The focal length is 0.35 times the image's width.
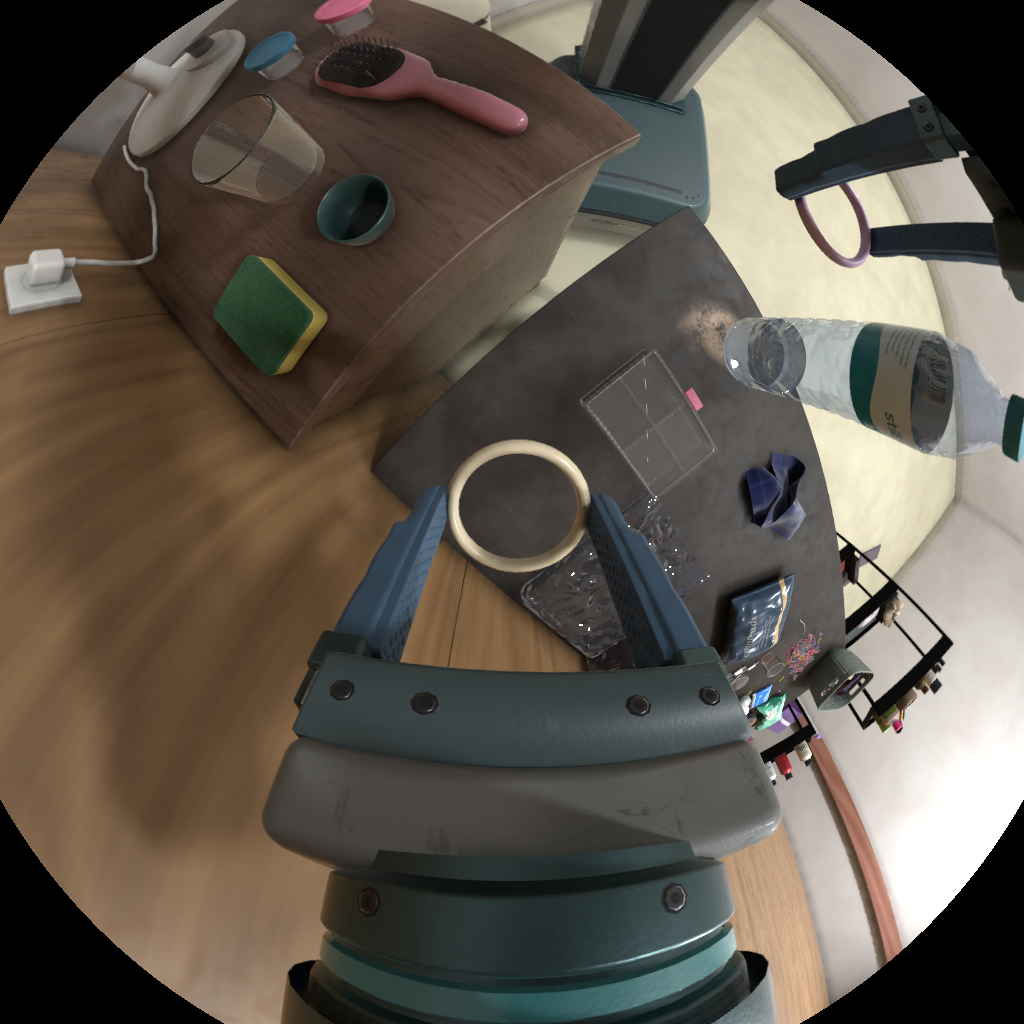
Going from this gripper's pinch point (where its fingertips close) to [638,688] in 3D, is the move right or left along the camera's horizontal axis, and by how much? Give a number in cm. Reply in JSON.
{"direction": "right", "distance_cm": 2.0}

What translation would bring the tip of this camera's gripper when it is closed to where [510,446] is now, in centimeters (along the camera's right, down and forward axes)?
(-0.4, -2.5, -2.1)

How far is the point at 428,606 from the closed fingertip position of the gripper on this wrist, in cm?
19.3

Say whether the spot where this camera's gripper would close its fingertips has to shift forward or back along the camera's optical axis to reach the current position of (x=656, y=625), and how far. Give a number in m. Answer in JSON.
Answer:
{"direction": "back", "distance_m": 0.082}

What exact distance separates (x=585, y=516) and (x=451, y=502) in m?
0.06

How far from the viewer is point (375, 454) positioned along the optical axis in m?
0.41

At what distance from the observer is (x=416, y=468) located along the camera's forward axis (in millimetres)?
374

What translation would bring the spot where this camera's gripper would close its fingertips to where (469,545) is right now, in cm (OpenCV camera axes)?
(-2.4, 1.9, 0.2)

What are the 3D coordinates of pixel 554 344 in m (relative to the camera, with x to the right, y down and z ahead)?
(0.041, -0.163, 0.316)

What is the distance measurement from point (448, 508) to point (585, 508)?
0.06 meters

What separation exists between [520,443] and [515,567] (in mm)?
63

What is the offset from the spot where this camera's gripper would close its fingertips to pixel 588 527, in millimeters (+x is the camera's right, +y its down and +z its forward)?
(33, 10, -2)

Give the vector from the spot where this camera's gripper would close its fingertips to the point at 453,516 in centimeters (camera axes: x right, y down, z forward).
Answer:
(-3.0, 0.5, -0.6)

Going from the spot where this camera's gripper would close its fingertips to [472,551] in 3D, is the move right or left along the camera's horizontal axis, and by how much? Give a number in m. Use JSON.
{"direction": "left", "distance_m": 0.022}

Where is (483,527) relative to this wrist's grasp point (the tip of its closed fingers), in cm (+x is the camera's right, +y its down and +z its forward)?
(-3.6, 2.1, 23.8)

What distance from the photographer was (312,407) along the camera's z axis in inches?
10.36

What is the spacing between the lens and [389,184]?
181 mm

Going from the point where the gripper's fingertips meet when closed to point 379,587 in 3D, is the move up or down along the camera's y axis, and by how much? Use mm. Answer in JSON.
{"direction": "down", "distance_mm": 24}

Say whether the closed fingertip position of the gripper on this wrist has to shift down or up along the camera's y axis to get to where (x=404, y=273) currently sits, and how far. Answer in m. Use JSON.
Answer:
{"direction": "up", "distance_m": 0.178}

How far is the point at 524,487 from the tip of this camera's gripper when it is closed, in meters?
0.22
